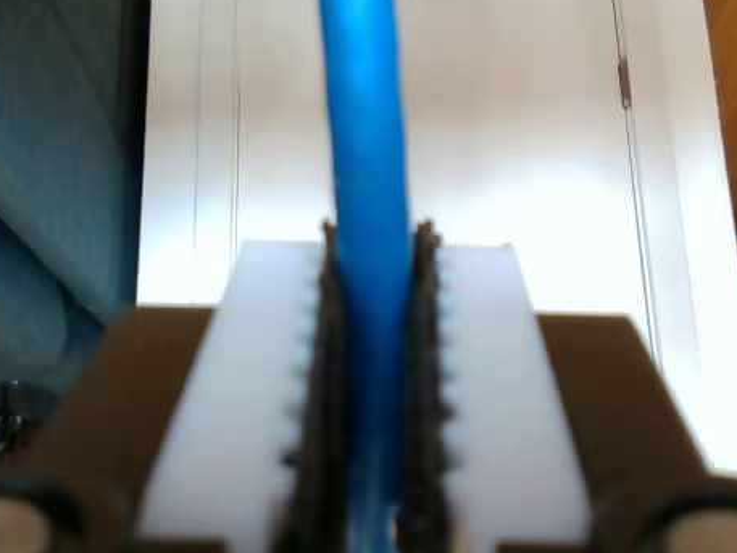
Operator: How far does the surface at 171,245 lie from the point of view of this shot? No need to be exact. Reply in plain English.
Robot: The surface at 171,245 sits 70 in from the camera.
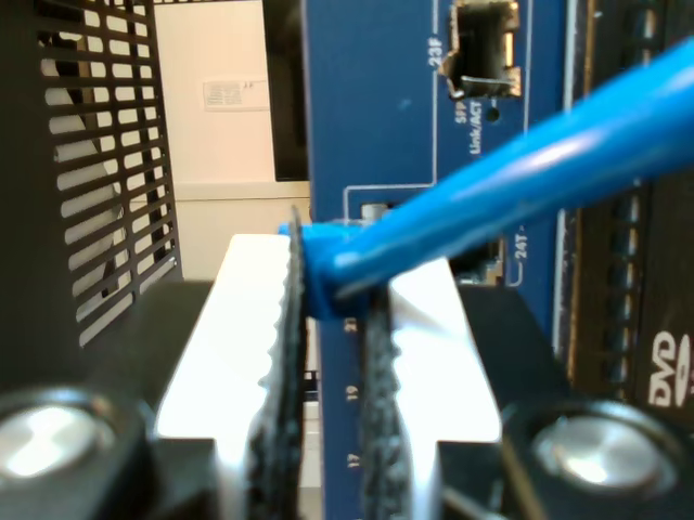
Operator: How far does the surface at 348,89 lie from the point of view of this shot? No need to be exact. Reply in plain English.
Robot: The surface at 348,89 sits 4 in from the camera.
